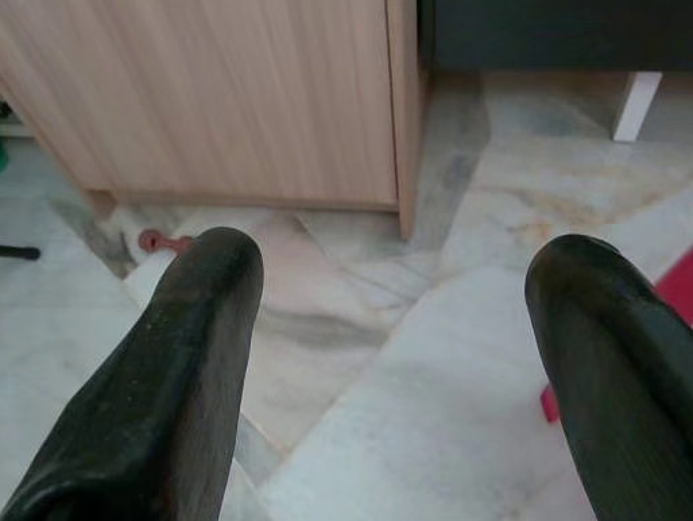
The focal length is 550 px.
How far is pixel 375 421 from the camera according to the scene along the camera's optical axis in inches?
28.86

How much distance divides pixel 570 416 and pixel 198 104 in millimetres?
718

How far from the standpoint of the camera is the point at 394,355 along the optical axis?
2.569 feet

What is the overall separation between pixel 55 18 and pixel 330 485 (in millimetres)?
660

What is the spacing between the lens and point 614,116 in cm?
101.3

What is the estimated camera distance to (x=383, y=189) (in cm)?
80.8

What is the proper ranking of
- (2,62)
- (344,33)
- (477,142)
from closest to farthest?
(344,33), (2,62), (477,142)

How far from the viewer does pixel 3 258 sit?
3.126 feet

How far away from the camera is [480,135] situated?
101.7 centimetres

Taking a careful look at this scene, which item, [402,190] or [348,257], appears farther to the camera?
[348,257]

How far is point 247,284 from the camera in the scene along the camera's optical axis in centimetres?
9.9

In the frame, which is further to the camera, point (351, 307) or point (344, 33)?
point (351, 307)

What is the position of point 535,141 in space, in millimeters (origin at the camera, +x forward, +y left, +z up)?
(997, -348, 220)

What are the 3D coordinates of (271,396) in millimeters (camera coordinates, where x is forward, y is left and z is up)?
(766, 105, -187)

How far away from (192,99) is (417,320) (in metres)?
0.441

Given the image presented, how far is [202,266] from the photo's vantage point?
0.088 m

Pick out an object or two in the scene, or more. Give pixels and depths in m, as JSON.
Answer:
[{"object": "marble floor", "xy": [366, 366], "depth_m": 0.778}]

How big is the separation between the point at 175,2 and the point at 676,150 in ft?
2.805
